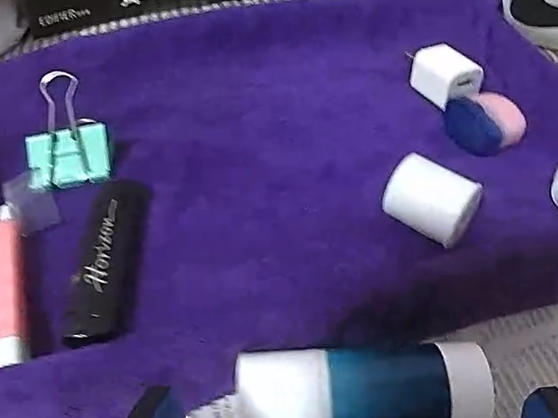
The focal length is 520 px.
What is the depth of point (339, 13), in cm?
29.4
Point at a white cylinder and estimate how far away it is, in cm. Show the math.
Pixel: (432, 199)
Edge pixels: (389, 179), (471, 220)
Apparent size = √((471 − 389)² + (220 − 179)²) = 92 px
Actual size ≈ 3.6 cm
Distance = focal length × actual size / apparent size = 520 × 3.6 / 92 = 20.3 cm
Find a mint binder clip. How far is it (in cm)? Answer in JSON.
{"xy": [69, 151], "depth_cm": 21.7}
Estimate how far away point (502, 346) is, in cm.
19.5
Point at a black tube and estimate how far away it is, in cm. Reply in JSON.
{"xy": [108, 265], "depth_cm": 18.4}
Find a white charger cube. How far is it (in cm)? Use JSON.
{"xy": [444, 76], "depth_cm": 26.2}
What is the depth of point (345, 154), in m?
0.25
